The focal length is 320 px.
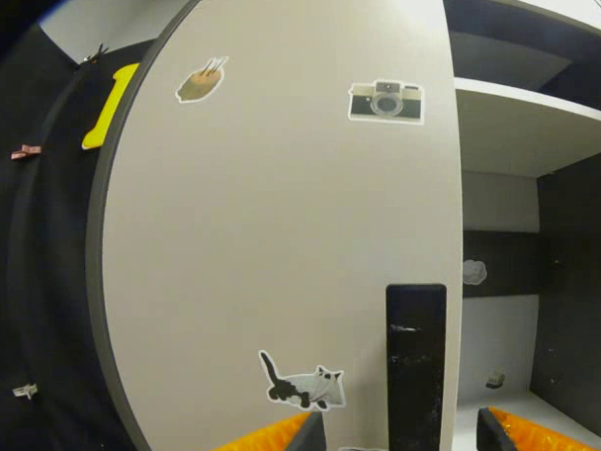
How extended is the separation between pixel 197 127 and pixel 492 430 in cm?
26.4

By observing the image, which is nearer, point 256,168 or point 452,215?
point 452,215

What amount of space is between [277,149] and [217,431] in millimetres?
225

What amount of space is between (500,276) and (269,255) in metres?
0.427

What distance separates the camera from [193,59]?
0.226 m

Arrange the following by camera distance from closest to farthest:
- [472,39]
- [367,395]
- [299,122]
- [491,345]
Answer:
[367,395], [299,122], [472,39], [491,345]

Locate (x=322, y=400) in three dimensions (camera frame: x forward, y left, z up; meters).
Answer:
(0.173, -0.007, -0.124)

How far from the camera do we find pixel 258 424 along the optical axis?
0.178 m

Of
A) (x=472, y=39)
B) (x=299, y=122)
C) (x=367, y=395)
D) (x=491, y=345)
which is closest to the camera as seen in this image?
(x=367, y=395)

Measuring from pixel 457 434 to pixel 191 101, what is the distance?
54.1 cm

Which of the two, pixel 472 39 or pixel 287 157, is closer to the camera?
pixel 287 157

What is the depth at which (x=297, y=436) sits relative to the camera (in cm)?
10.8

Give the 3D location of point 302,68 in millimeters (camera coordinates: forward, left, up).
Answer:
(206, 7, 128)

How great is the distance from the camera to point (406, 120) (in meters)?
0.187

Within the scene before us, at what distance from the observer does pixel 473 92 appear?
8.59 inches

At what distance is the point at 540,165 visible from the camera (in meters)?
0.364

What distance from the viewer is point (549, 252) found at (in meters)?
0.393

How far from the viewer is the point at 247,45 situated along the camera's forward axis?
21.9 centimetres

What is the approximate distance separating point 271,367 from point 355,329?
61 mm

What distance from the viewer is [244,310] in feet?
0.614

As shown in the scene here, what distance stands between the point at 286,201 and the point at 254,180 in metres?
0.026

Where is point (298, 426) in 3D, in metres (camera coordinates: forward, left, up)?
(0.124, 0.009, -0.106)
